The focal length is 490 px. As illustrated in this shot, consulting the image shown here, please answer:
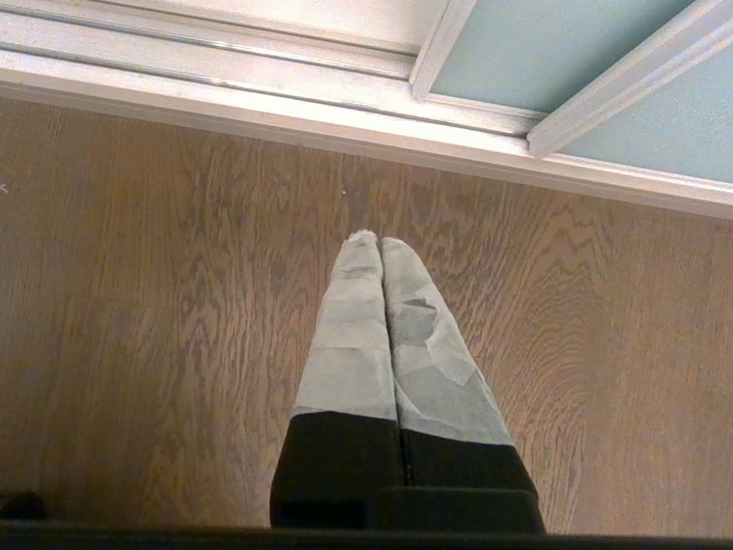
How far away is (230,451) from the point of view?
0.598 metres

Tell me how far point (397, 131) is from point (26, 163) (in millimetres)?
459

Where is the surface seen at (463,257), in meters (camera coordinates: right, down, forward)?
(0.123, -0.022, 0.637)

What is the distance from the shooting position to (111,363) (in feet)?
1.909

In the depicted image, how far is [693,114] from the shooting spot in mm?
412

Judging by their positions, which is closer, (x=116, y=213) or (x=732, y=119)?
(x=732, y=119)

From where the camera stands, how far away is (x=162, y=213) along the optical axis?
593mm

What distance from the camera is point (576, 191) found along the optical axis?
25.47 inches

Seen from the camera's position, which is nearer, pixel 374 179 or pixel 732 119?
pixel 732 119

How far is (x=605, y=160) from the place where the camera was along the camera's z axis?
547 millimetres

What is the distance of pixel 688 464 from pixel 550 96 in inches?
20.47

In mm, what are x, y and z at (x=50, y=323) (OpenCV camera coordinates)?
(-391, 60, 574)

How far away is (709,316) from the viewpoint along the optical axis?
67.5 centimetres

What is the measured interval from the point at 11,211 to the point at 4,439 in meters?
0.281

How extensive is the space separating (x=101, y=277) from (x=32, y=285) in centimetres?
8.6

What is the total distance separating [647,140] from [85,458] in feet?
2.347

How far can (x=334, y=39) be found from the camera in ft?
1.795

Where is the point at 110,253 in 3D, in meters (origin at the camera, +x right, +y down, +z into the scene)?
(-0.319, -0.026, 0.585)

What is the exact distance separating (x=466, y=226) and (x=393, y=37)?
243mm

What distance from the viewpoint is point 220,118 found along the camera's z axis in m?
0.577
